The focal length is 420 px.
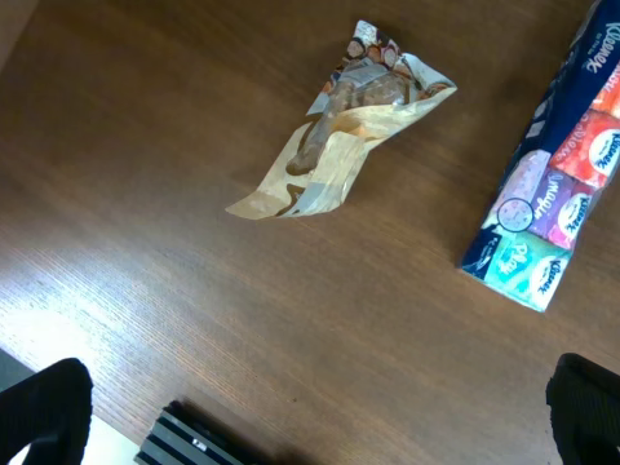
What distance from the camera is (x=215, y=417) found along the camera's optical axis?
16.70 inches

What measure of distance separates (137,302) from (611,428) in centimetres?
44.3

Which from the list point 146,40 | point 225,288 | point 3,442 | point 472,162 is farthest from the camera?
point 146,40

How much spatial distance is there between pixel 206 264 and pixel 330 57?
24.1 cm

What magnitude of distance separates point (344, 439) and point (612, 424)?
372mm

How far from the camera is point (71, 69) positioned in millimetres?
471

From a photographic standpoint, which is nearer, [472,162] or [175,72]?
[472,162]

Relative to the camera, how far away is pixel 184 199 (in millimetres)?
439

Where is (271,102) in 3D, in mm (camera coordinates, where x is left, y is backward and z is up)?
(38, -425, 130)

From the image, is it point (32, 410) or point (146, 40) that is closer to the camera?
point (32, 410)

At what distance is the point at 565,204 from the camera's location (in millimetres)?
312

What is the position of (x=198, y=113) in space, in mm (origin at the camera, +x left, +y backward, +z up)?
(114, -440, 123)

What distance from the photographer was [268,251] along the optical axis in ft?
1.376

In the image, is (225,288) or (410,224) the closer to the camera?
(410,224)

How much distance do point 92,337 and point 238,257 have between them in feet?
0.592

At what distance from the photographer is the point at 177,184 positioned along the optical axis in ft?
1.448

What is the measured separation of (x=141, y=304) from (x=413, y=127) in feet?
1.074

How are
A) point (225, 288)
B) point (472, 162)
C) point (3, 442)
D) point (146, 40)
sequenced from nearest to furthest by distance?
point (3, 442) → point (472, 162) → point (225, 288) → point (146, 40)

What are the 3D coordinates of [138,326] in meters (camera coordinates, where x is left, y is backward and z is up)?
(0.176, -0.443, -0.096)

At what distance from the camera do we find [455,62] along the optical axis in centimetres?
39.0

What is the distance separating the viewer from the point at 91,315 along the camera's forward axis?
45.5cm

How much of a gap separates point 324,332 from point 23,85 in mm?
425

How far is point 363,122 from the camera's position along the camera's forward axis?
35.3 centimetres
